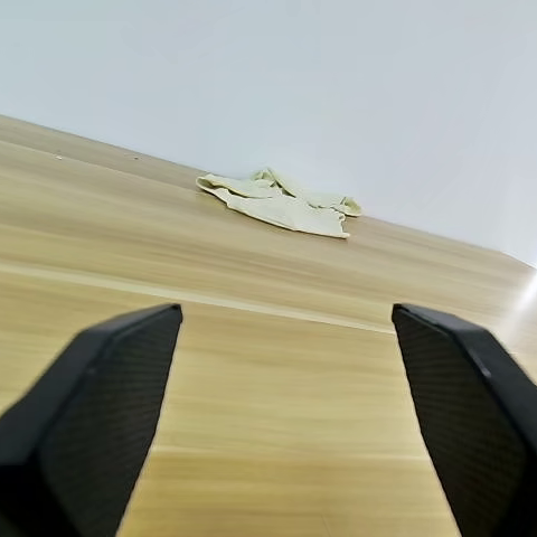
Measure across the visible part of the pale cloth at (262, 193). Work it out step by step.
Physical span ~ 24.3 cm
Edges: (208, 174), (341, 221)
Apparent span = sqrt((341 - 208)**2 + (221 - 174)**2) = 141 px
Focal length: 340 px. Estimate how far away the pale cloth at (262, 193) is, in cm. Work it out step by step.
Distance = focal length * physical span / apparent span = 340 * 24.3 / 141 = 58.6 cm
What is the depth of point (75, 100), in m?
0.53
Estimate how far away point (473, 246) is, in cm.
78.2
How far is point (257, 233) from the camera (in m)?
0.45
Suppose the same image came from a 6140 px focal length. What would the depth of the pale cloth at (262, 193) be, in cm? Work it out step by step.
Distance = focal length * physical span / apparent span = 6140 * 24.3 / 141 = 1058.2 cm
